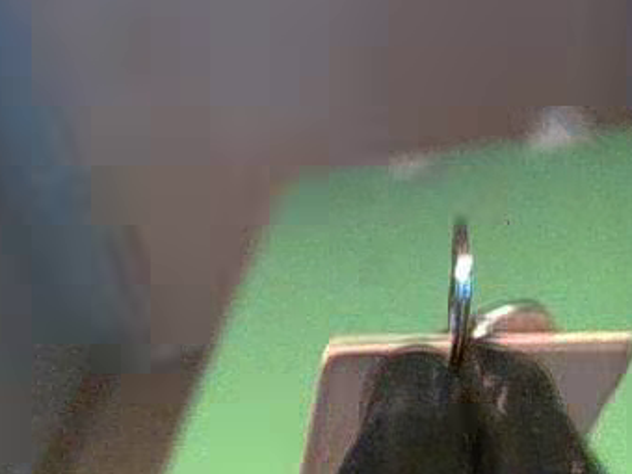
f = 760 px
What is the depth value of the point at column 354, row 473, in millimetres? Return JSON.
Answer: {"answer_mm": 69}
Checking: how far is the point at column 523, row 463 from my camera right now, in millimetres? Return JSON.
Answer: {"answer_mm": 66}
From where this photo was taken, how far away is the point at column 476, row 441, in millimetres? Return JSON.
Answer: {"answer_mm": 74}
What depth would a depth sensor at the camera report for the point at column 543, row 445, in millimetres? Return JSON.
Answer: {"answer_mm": 68}
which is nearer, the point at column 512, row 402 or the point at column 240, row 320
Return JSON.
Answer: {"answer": "point at column 512, row 402"}
